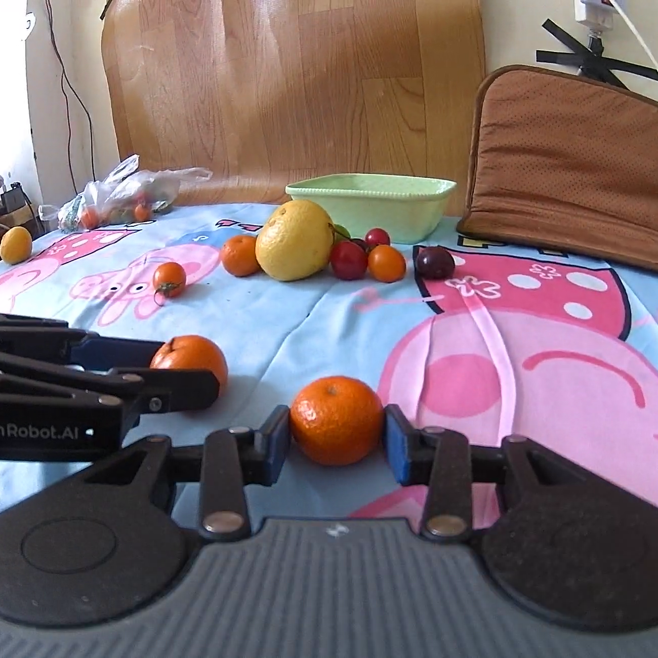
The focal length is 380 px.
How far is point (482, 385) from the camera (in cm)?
18.2
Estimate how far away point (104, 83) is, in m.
0.617
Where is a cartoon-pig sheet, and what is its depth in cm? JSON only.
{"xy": [292, 324], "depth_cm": 24.5}
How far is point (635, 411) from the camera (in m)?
0.148
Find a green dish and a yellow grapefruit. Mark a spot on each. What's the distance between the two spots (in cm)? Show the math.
Green dish: pixel (384, 202), depth ≈ 34.5 cm
Yellow grapefruit: pixel (292, 243), depth ≈ 27.0 cm
Offset in the image plane ≈ 9.8 cm
Depth offset = 34.5 − 27.0 = 7.5 cm
Distance = √(offset in the image plane² + depth offset²) = √(9.8² + 7.5²) = 12.3 cm
